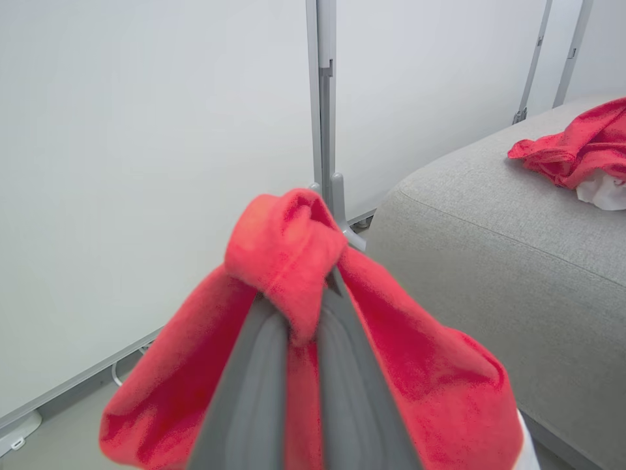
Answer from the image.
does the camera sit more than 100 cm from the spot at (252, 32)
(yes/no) no
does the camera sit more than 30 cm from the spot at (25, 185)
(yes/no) yes
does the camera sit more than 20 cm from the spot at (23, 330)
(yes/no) yes
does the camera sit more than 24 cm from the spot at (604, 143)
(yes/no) yes
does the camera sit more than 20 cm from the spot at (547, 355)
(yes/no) yes
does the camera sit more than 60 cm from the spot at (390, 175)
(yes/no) yes
